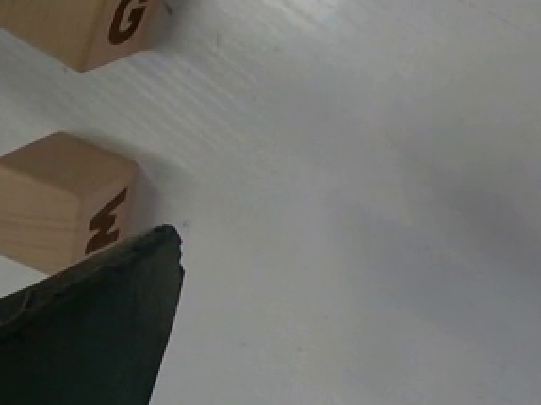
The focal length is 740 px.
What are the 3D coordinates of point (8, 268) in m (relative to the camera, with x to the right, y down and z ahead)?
(-0.089, 0.022, 0.281)

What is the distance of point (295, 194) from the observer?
0.226 m

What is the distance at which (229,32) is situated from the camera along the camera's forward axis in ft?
0.702

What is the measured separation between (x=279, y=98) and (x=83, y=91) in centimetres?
6.4

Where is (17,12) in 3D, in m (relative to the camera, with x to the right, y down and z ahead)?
(-0.064, -0.049, 0.202)

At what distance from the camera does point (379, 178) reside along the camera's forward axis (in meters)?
0.213

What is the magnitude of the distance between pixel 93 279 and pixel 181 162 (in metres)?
0.118

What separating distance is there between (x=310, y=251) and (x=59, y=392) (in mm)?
129

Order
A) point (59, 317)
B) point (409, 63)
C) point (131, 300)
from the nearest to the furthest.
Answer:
point (59, 317), point (131, 300), point (409, 63)

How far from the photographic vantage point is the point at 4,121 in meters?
0.256

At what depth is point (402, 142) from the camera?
0.206 m

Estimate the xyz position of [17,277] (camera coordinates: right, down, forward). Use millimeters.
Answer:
(-86, 26, 281)

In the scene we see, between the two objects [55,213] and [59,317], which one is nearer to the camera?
[59,317]

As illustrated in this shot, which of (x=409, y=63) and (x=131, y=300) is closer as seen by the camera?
(x=131, y=300)

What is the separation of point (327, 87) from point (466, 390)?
0.105 meters

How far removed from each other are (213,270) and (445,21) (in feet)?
0.363

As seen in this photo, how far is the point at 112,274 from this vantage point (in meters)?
0.127

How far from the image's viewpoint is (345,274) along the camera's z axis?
0.230 meters

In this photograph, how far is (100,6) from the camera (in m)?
0.193

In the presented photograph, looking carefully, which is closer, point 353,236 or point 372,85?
point 372,85

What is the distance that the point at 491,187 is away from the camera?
7.92 inches

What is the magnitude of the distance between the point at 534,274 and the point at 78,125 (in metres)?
0.147

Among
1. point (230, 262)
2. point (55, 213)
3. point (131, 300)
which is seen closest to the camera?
point (131, 300)
